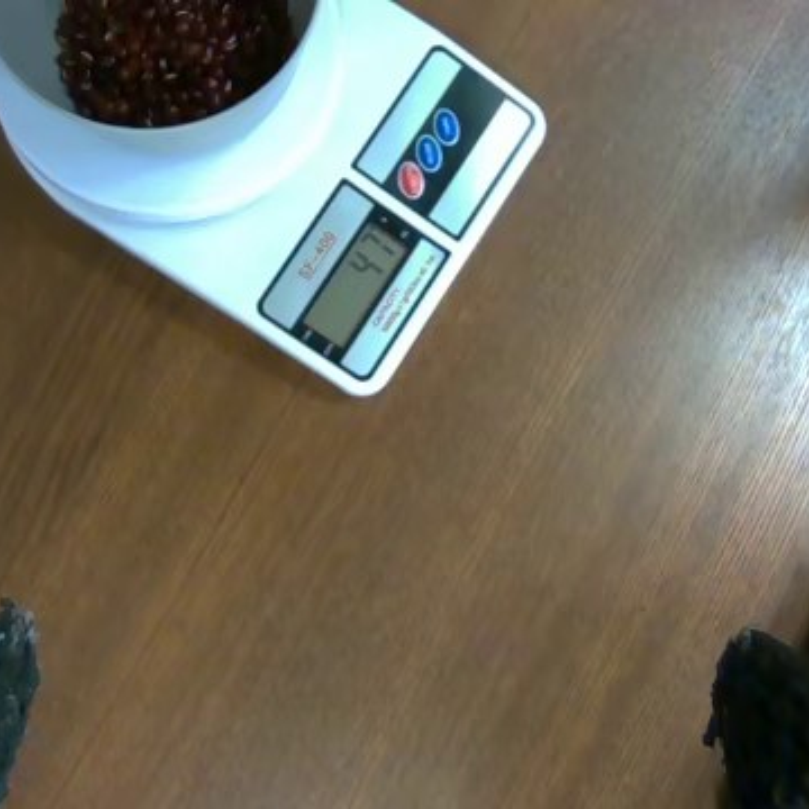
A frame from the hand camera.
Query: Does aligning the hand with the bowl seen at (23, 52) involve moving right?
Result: No.
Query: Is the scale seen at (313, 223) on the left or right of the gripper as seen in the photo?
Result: left
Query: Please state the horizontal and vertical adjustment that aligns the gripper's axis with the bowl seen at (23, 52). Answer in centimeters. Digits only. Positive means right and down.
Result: (-12.9, -7.2)
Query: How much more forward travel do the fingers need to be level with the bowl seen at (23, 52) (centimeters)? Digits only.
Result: 21.5
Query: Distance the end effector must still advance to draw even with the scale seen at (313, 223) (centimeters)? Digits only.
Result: 23.7
